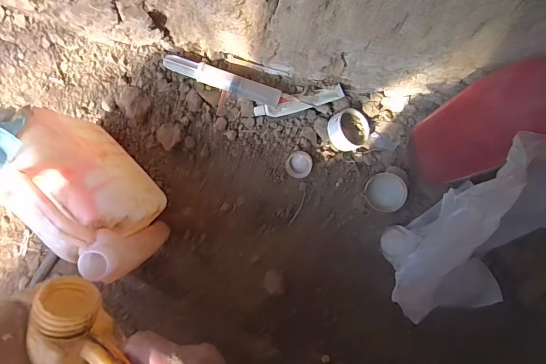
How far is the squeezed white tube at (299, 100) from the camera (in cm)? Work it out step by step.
Endpoints: (254, 114), (343, 91)
Real size ≈ 11.1 cm
Size in the image = √((343 - 254)² + (114 - 91)²) = 92 px
Focal length ≈ 360 px
Distance from the camera = focal length · real size / size in the image = 360 · 11.1 / 92 = 43.4 cm
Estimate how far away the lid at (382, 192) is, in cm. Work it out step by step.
Endpoints: (362, 192), (408, 192)
Real size ≈ 5.5 cm
Size in the image = 408 - 362 = 46 px
Distance from the camera = focal length · real size / size in the image = 360 · 5.5 / 46 = 43.0 cm
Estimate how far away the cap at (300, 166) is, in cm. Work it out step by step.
Endpoints: (299, 150), (299, 179)
Real size ≈ 3.5 cm
Size in the image = 179 - 150 = 29 px
Distance from the camera = focal length · real size / size in the image = 360 · 3.5 / 29 = 43.4 cm
